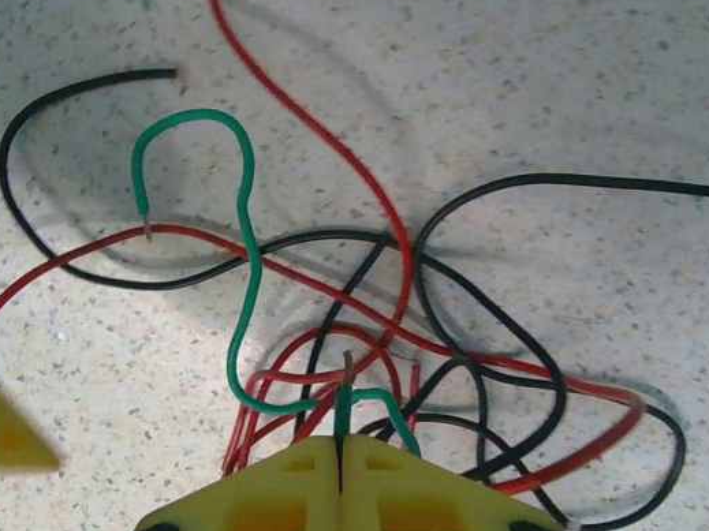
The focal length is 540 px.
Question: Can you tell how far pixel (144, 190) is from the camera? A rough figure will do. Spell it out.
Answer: Nineteen centimetres

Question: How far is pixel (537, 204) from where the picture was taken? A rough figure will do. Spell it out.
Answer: Eighteen centimetres

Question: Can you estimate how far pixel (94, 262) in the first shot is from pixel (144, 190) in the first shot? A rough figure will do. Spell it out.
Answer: Four centimetres

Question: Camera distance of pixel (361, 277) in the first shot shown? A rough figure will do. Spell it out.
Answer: Nineteen centimetres

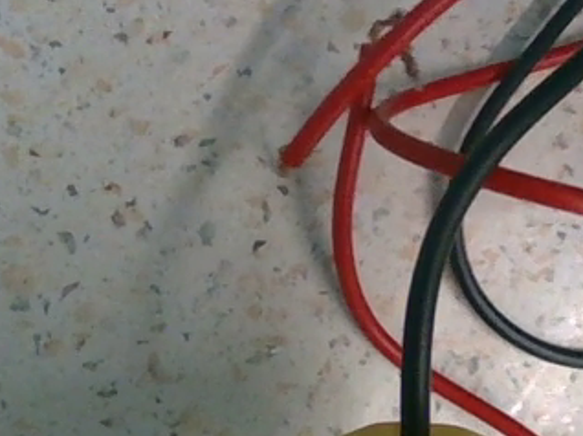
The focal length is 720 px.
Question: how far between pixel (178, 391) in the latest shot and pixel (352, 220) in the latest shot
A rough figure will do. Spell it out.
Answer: Four centimetres

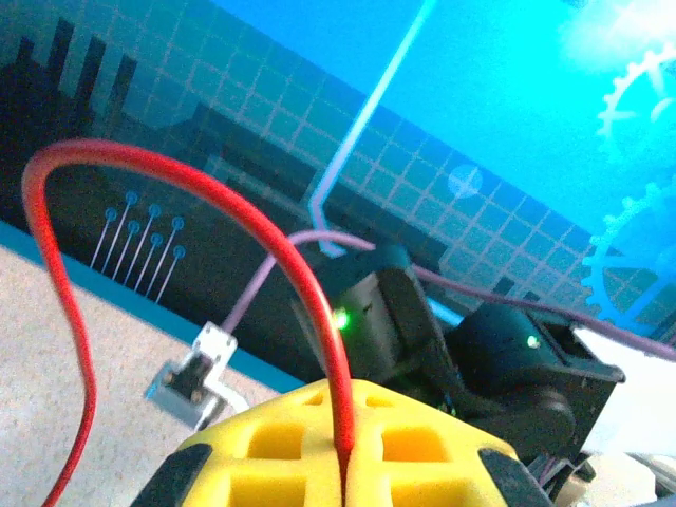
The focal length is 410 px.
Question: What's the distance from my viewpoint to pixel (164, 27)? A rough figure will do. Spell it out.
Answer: Fifty centimetres

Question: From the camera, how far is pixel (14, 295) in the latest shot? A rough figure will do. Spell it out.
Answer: Forty-nine centimetres

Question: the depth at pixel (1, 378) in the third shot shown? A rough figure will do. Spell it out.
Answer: Forty centimetres

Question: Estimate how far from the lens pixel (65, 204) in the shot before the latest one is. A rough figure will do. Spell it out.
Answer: Eleven centimetres

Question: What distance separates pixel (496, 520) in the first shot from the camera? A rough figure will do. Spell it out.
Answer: Six centimetres

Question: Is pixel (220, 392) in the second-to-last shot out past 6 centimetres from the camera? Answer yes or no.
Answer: Yes

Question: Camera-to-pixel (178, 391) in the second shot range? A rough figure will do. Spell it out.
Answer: Twelve centimetres

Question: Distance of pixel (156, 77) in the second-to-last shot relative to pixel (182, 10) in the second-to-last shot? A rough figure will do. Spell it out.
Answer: One centimetre

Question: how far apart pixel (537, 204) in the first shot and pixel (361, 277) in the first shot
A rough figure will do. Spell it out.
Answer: Six centimetres

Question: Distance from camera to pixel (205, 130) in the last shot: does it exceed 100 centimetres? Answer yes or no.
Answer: No

